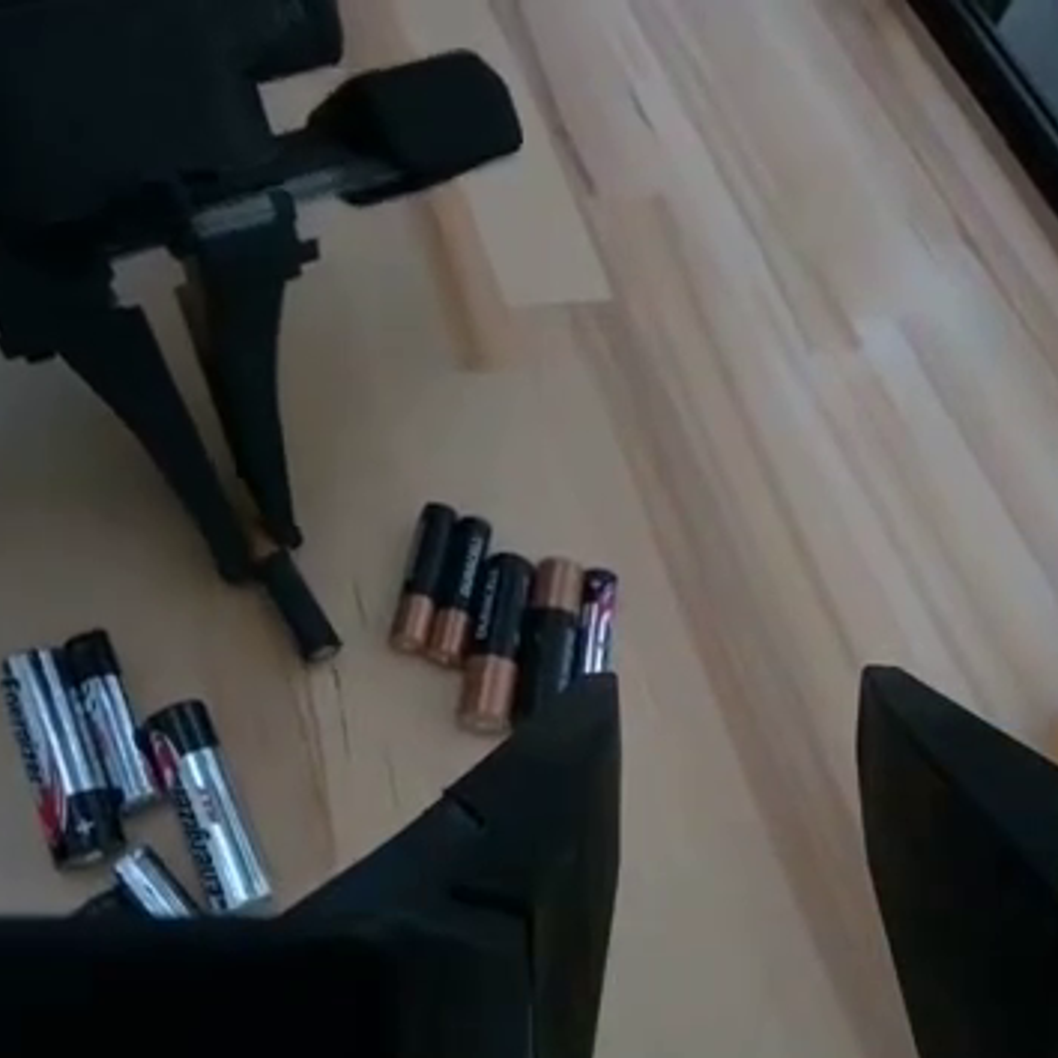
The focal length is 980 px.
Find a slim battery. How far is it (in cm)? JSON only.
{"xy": [91, 647], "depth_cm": 22.6}
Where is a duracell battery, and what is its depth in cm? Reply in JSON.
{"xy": [434, 518], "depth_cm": 27.2}
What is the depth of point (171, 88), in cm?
17.4
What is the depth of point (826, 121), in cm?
44.7
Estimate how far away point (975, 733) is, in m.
0.085
